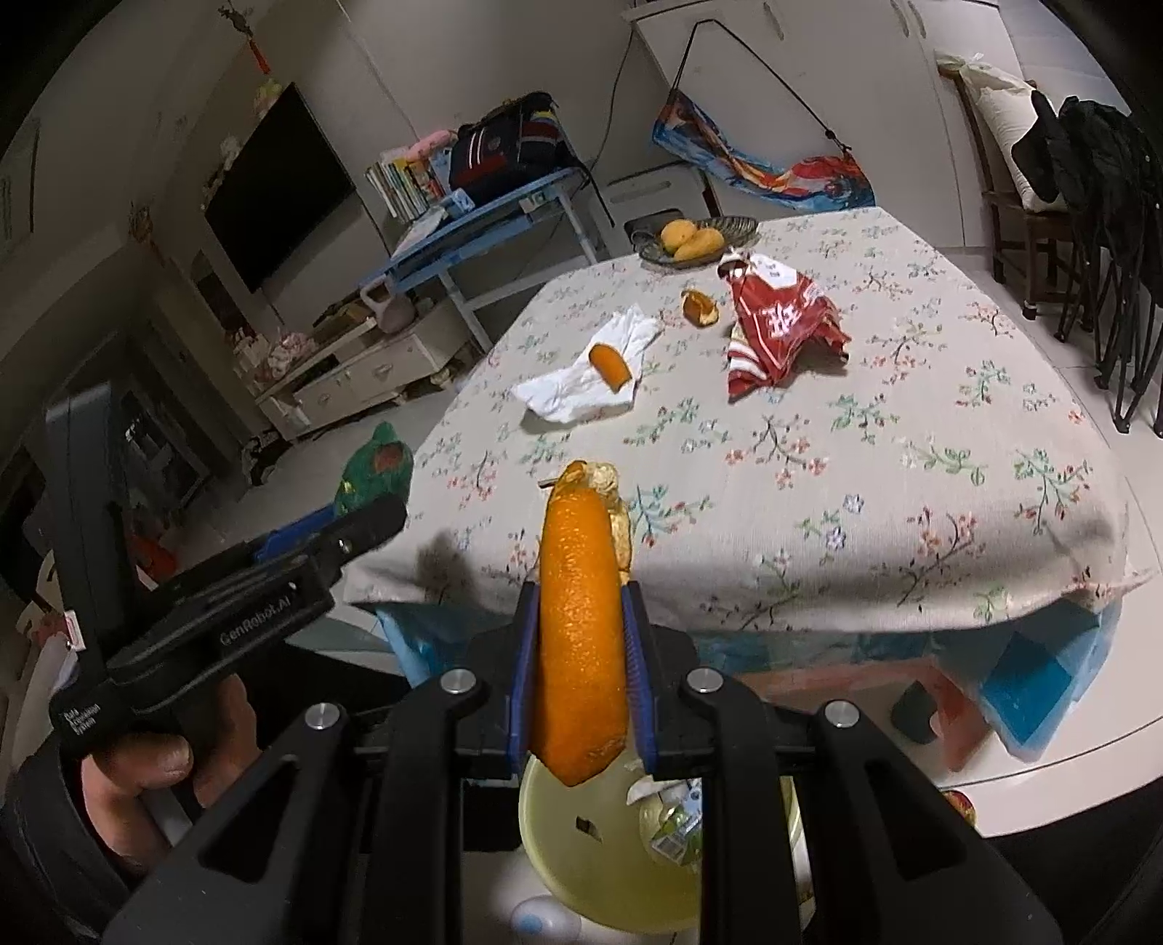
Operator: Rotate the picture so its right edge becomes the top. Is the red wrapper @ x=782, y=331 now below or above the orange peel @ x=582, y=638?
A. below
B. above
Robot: B
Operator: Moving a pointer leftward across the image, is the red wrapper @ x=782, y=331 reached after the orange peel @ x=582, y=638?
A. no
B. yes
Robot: A
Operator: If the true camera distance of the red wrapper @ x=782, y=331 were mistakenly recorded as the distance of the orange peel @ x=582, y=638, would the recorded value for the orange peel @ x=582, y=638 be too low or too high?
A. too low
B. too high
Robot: B
